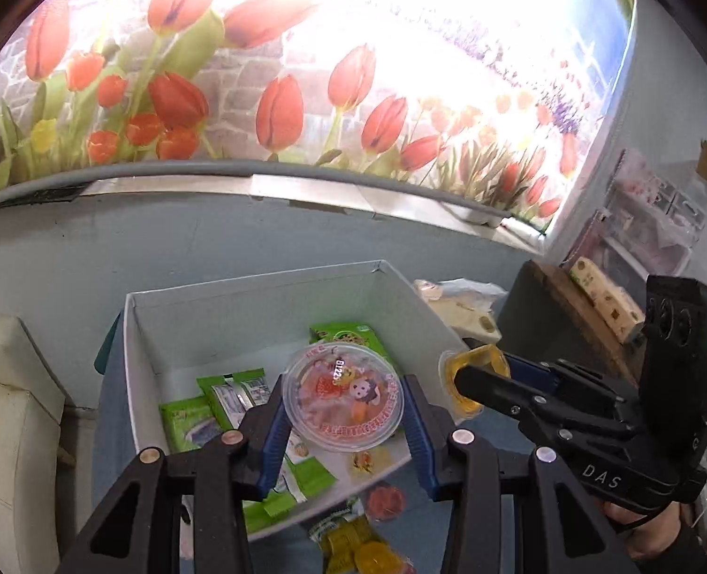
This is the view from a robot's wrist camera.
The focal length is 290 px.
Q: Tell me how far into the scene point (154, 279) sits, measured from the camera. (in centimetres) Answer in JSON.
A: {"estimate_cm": 39.4}
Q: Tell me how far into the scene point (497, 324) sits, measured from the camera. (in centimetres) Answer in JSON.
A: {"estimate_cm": 82.8}
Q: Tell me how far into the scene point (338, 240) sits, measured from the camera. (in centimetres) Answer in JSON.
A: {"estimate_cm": 46.9}
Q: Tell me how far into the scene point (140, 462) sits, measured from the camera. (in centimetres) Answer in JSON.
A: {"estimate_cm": 5.8}
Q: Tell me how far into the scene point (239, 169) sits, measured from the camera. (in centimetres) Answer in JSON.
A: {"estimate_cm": 32.2}
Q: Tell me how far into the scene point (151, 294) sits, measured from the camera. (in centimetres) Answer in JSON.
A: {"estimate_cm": 20.3}
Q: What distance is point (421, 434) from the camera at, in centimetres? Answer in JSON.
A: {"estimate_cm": 8.3}
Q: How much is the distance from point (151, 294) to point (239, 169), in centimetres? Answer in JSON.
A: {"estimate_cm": 19.6}
